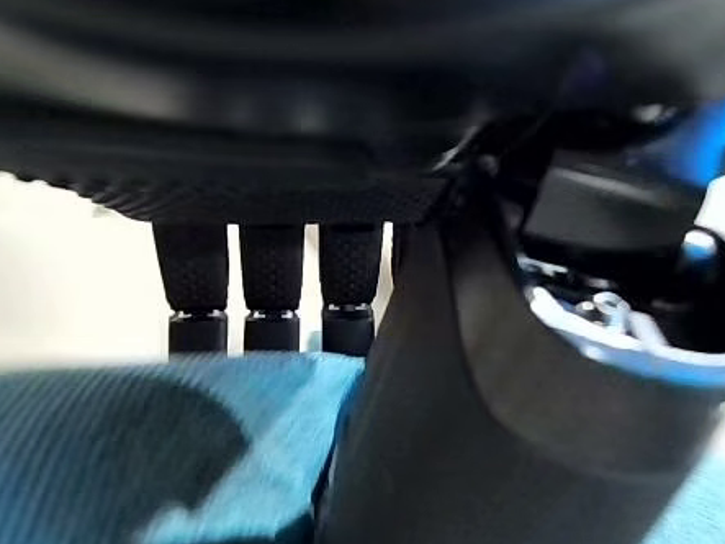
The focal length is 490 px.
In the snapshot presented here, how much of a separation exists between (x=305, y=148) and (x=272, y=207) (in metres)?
0.02

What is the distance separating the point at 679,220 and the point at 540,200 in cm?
1.7

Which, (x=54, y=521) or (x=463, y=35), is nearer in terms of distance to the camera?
(x=463, y=35)

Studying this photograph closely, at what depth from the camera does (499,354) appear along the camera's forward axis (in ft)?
0.20

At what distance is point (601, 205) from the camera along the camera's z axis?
63 mm

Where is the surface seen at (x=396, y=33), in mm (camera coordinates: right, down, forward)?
(3, -24, 50)

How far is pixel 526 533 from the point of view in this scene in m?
0.07

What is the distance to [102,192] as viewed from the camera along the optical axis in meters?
0.07

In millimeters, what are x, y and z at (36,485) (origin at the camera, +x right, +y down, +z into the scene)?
(-57, 37, 83)

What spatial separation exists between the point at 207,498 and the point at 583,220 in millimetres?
80

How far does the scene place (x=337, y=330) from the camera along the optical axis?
0.15 m

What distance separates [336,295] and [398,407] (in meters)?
0.07

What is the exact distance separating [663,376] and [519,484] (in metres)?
0.02

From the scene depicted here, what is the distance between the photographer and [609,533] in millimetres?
66

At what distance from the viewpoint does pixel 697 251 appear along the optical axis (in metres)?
0.07

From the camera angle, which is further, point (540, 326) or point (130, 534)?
point (130, 534)

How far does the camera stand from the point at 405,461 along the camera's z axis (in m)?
0.07

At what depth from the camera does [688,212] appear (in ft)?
0.21

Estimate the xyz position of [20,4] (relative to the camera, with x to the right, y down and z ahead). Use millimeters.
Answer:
(-32, -25, 44)
